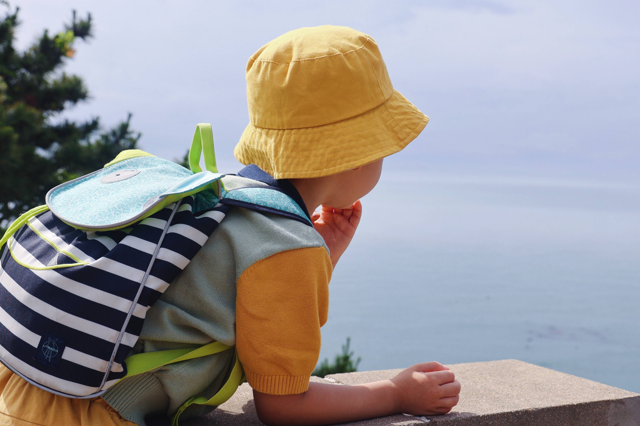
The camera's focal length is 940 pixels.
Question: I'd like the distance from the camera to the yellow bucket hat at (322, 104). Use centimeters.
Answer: The yellow bucket hat at (322, 104) sits 130.2 centimeters from the camera.

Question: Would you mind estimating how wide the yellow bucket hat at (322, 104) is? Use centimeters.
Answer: To fit around the yellow bucket hat at (322, 104), the fingers should spread 25.0 centimeters.

